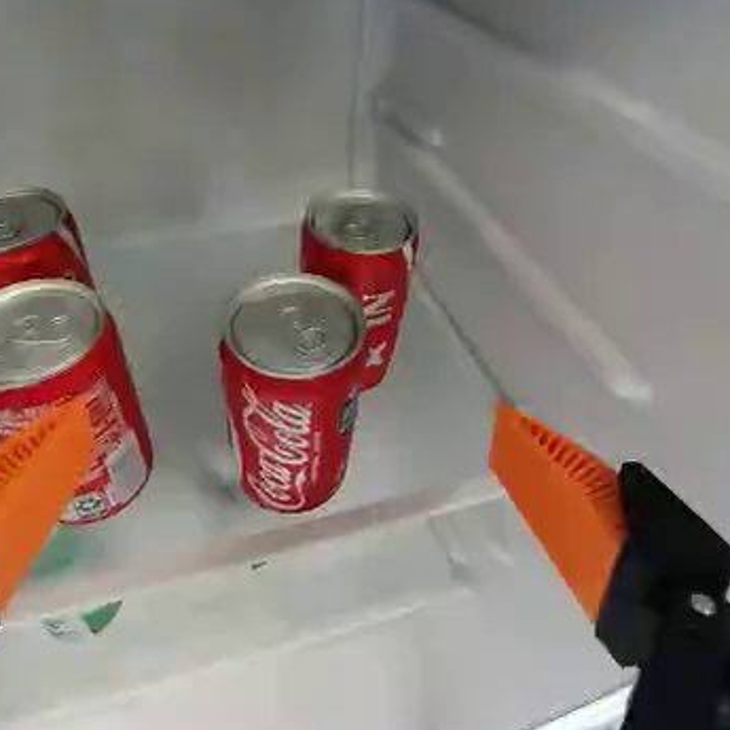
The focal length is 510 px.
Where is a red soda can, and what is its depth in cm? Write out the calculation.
Pixel: (293, 339)
Endpoints: (225, 393), (356, 393)
Apparent span = 356 - 225 = 131 px
Physical span ≈ 4.9 cm
Distance = focal length * physical span / apparent span = 510 * 4.9 / 131 = 19.1 cm
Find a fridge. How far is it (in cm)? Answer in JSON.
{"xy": [623, 22], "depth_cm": 17.7}
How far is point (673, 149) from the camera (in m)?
0.169
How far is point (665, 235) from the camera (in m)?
0.178
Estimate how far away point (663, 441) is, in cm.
19.4
